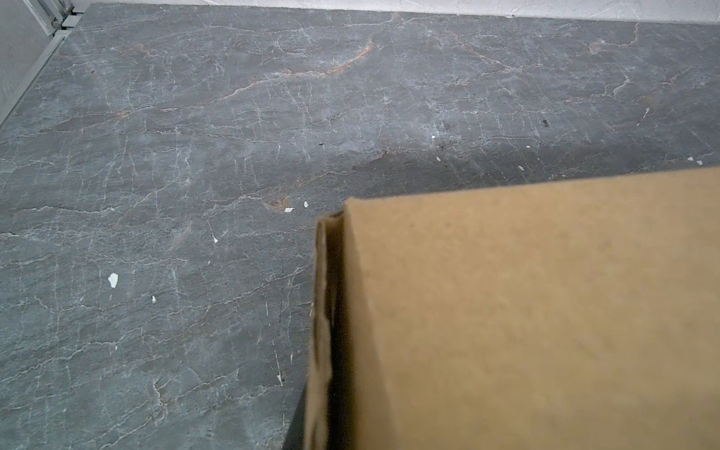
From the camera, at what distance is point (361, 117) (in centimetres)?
28.9

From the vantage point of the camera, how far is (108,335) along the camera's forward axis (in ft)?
0.609

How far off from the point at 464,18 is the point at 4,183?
1.599 feet

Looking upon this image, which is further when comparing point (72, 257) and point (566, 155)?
point (566, 155)

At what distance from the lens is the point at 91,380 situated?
0.570 ft

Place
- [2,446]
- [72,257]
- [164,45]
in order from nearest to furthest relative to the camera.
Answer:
[2,446] → [72,257] → [164,45]

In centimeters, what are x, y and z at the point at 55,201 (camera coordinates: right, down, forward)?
(-24.1, -1.7, 22.2)

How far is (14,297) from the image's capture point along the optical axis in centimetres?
18.9

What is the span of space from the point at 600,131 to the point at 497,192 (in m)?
0.324

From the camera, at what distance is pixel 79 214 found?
0.220 metres

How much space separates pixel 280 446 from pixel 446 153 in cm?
23.9

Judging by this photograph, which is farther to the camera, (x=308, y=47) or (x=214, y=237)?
(x=308, y=47)

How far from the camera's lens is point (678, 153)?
0.992 ft

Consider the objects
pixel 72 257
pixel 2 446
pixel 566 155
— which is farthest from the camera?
pixel 566 155

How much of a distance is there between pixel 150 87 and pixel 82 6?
0.722ft

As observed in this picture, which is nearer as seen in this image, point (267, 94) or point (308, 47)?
point (267, 94)

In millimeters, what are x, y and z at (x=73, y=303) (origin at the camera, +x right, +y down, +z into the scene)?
(-193, 50, 191)

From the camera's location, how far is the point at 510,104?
1.027 feet

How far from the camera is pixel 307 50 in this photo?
0.327m

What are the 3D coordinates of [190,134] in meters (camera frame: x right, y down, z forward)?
(-0.154, -0.077, 0.263)

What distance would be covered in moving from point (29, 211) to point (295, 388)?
0.243 m

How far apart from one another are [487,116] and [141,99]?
33.7 cm

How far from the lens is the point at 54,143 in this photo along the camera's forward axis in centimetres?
24.6
